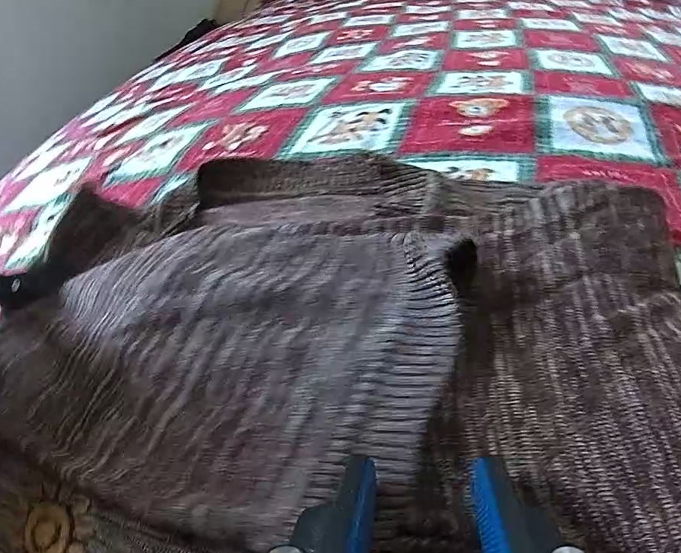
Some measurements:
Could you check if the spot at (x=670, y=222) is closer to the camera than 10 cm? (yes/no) no
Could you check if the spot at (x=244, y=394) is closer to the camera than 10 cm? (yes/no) no
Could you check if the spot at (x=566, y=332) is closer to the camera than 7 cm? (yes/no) no
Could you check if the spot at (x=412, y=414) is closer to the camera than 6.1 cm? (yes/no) no
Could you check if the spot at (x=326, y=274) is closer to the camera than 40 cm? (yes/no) yes
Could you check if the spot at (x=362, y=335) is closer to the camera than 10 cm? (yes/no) no
